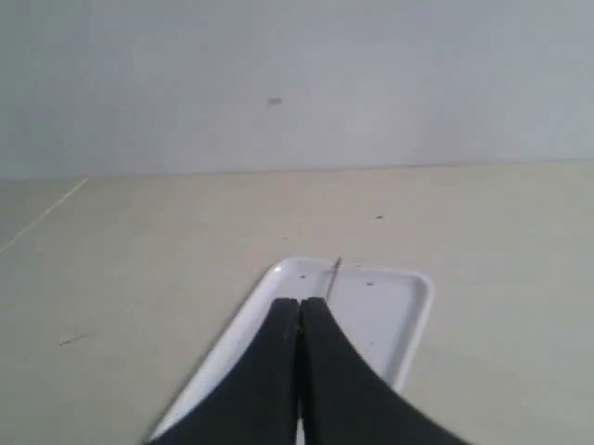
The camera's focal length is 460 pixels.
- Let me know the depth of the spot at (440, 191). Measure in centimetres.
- 60.2 cm.
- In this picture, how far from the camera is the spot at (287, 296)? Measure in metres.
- 0.510 m.
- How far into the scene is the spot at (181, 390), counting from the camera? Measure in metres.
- 0.438 m.
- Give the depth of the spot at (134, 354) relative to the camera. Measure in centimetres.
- 49.8 cm.
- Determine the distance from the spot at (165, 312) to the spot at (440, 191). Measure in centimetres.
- 37.8 cm.
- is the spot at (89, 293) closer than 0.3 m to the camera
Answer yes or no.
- No.
